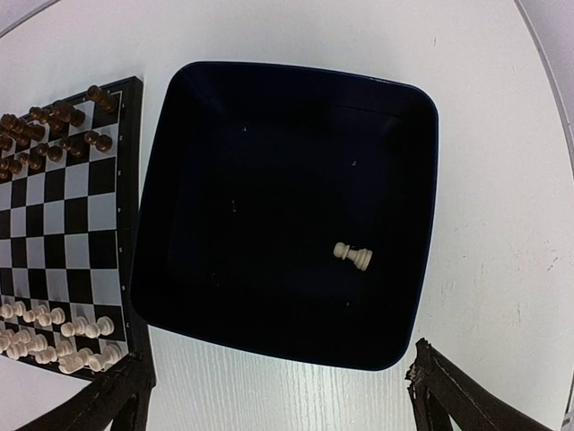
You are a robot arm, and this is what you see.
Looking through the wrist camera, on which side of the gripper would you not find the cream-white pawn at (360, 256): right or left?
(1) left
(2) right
(1) left
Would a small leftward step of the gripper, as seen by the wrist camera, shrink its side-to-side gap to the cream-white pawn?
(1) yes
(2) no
(2) no
